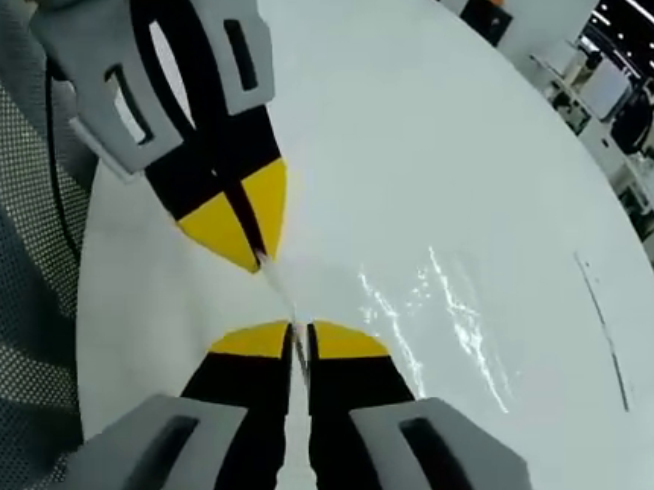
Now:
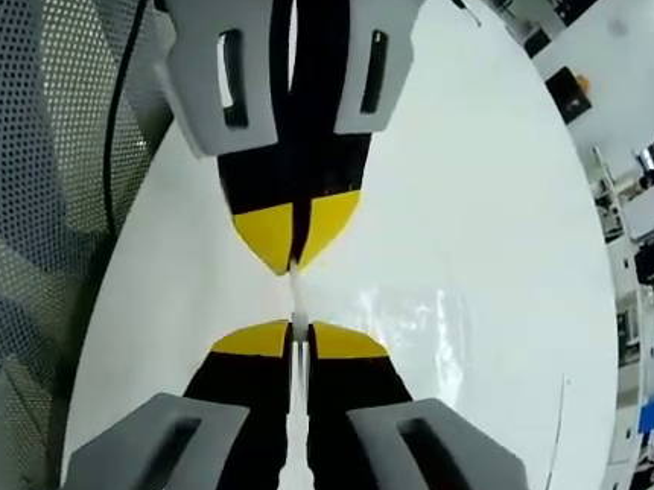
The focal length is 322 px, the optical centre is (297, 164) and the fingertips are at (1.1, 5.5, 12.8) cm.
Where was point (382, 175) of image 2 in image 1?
[321, 156]
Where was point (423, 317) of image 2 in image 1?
[424, 279]
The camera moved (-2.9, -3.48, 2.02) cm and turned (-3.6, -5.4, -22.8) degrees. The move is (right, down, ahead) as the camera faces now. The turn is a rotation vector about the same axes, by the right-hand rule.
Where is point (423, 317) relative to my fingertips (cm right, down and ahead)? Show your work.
Same point in image 1: (424, 279)
Lens distortion: too large to triangulate
Depth by eye ~ 22.8 cm
Right of the camera ~ 10.3 cm
Down from the camera ~ 12.5 cm
Offset = (right, down, depth) - fingertips = (10.3, 12.5, 22.8) - (1.1, 5.5, 12.8) = (9.2, 7.0, 10.0) cm
Would the fingertips close on that exact spot? no
